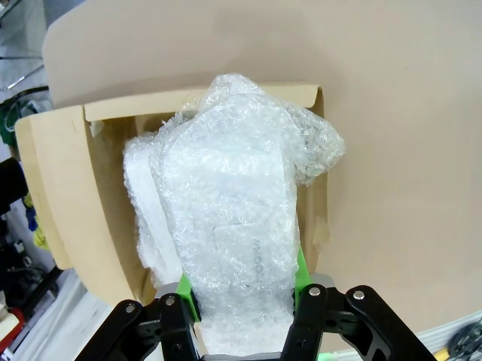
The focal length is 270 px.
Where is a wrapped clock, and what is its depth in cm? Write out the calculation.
Pixel: (233, 203)
Opposite edges: (158, 192), (298, 235)
Apparent span = √((298 − 158)² + (235 − 192)²) = 146 px
Actual span ≈ 5.9 cm
Depth = focal length × actual span ÷ apparent span = 270 × 5.9 ÷ 146 = 10.9 cm
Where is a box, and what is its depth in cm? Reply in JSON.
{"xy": [63, 180], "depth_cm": 24.4}
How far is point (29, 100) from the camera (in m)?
1.099
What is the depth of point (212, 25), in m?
0.236
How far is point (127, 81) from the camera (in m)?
0.267
